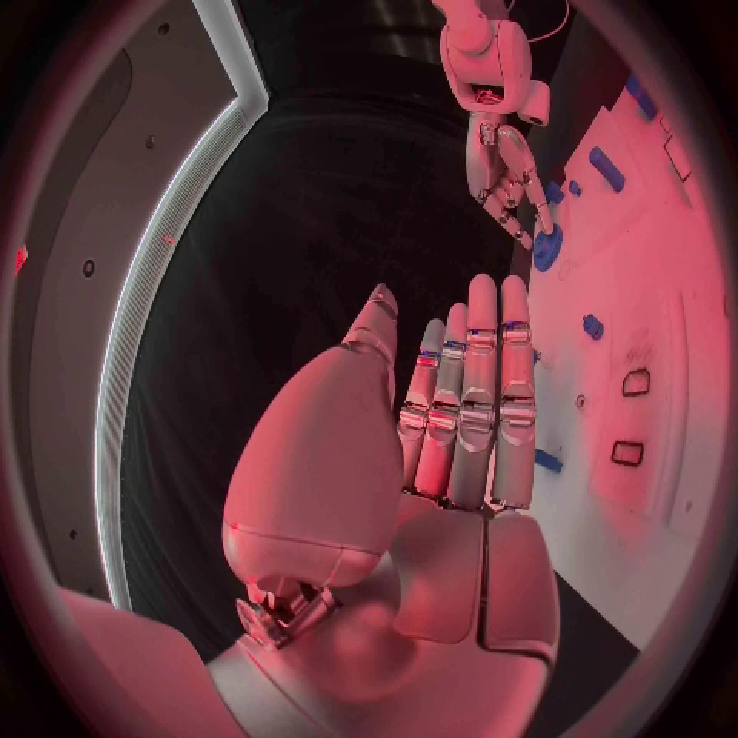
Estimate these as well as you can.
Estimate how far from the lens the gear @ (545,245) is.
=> 220 millimetres.
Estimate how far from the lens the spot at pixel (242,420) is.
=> 609 millimetres.
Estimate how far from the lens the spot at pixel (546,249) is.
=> 217 millimetres.
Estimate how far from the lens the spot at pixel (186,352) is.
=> 647 millimetres.
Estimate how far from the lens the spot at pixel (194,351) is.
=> 646 millimetres.
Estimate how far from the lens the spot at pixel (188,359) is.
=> 643 millimetres.
